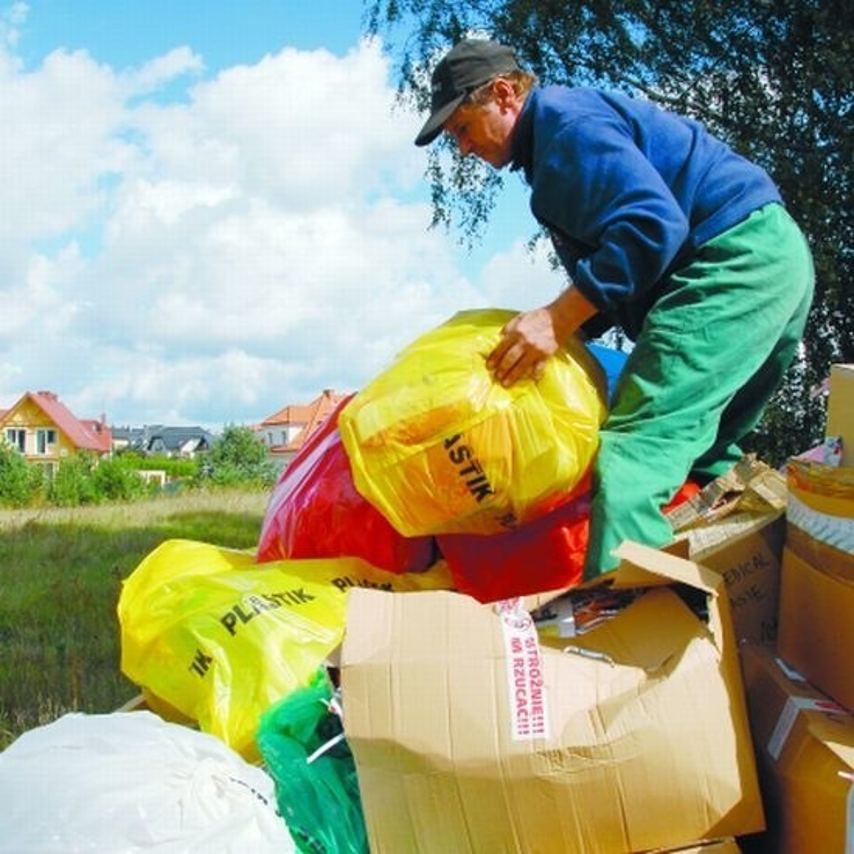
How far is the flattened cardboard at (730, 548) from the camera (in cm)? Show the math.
Opposite edges: (753, 454), (741, 641)
Physical size ≈ 35.4 cm
Apparent size = √((753 - 741)² + (641 - 454)²) = 187 px
Focal length ≈ 1120 px
Depth = focal length × physical size / apparent size = 1120 × 35.4 / 187 = 212.0 cm
